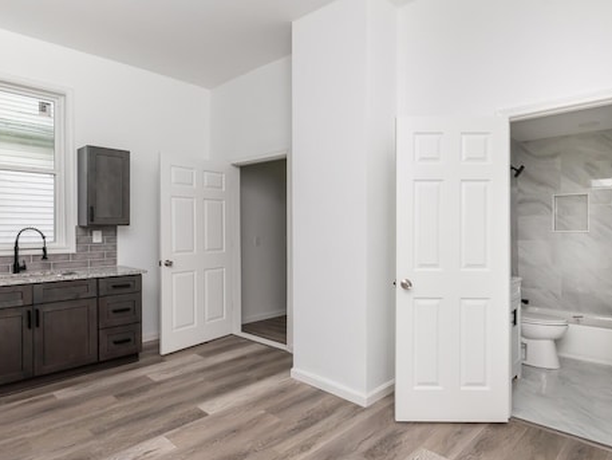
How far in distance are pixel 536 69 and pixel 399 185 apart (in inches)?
44.4

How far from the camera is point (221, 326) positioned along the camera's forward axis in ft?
15.4

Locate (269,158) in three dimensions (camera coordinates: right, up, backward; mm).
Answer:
(-400, 780, -4444)

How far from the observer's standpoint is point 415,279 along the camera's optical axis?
2.77 meters

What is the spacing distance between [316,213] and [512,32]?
1.85 m

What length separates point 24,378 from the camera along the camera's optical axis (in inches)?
125

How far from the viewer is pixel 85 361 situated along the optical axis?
3484 millimetres

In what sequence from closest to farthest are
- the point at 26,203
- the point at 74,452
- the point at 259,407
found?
the point at 74,452
the point at 259,407
the point at 26,203

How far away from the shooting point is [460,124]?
8.87 feet

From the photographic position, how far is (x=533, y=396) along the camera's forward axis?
313 centimetres

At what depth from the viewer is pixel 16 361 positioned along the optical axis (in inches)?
123

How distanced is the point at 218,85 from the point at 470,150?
3426 millimetres

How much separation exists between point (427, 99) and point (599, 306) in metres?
3.27

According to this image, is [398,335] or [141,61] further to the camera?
[141,61]

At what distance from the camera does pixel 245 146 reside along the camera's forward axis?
469cm

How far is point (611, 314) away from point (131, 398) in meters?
4.86

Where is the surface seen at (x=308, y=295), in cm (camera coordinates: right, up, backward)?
(2, -55, -340)

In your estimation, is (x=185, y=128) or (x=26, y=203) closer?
(x=26, y=203)

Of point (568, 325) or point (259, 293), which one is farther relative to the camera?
point (259, 293)

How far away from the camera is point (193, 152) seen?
503 cm

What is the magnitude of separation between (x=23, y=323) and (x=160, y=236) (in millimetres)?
1467

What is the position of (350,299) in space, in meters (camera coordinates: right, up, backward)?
(0.33, -0.53, -3.07)

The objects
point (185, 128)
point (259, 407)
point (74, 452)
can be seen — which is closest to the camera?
point (74, 452)
